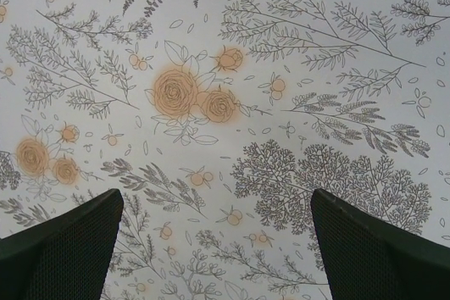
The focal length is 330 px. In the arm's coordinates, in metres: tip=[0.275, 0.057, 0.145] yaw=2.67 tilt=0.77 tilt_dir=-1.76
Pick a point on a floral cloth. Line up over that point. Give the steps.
Floral cloth: pixel (226, 73)
Spot straight below the gripper: (259, 154)
Offset right in the image ≈ -0.028 m
Offset up in the image ≈ 0.068 m
Image right, in the arm's axes = (cos(yaw), sin(yaw)) = (cos(2.67), sin(2.67)) = (-0.891, 0.454)
Image up, in the arm's axes = (-sin(yaw), cos(yaw)) = (-0.454, -0.891)
Move = offset right × image right + offset up × image up = -0.028 × (-0.891, 0.454) + 0.068 × (-0.454, -0.891) = (-0.006, -0.073) m
Goal = tip + move = (0.275, 0.057) + (-0.006, -0.073) = (0.269, -0.016) m
Length of the move = √((-0.006)² + (-0.073)²) = 0.073 m
Lined up before the move (within 0.02 m)? 0.073 ≥ 0.02, so no
